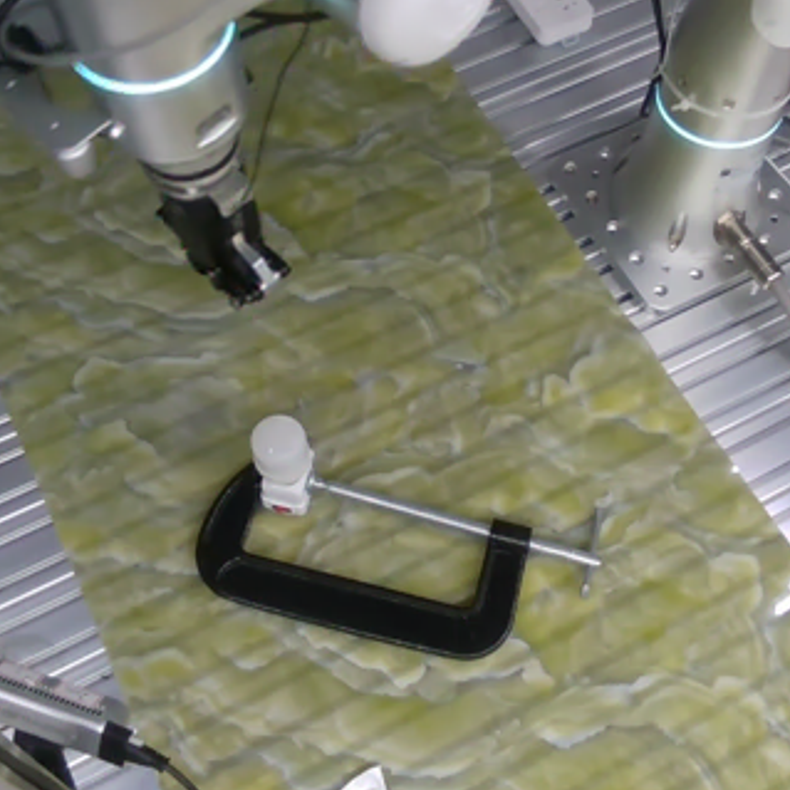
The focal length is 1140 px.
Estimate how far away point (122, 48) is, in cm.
64.2
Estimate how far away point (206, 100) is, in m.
0.702
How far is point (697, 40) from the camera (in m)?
1.006
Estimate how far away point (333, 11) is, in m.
0.635
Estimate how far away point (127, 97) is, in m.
0.686
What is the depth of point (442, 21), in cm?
62.6
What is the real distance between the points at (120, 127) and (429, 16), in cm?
22.5
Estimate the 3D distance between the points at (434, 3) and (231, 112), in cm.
18.0
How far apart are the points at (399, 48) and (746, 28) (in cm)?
45.2
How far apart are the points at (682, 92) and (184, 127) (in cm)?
52.8
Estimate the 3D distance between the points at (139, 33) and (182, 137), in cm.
9.3
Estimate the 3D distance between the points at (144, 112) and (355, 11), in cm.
16.1
